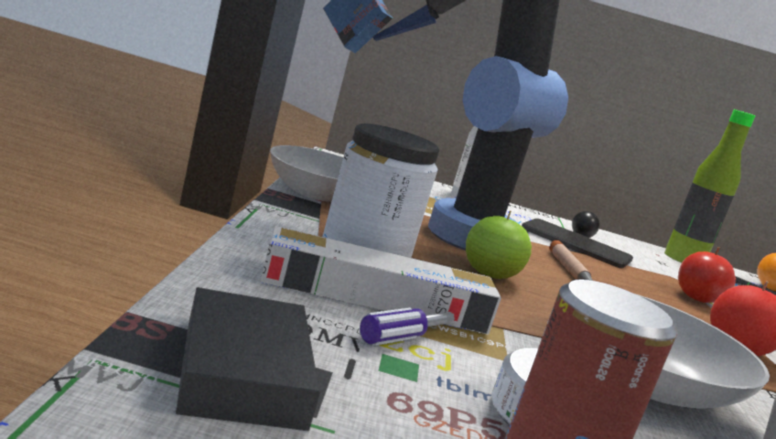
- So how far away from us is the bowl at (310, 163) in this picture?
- That's 0.949 m.
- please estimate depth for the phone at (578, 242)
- It's about 0.997 m away.
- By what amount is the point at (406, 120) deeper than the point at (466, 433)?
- Looks like 0.894 m.
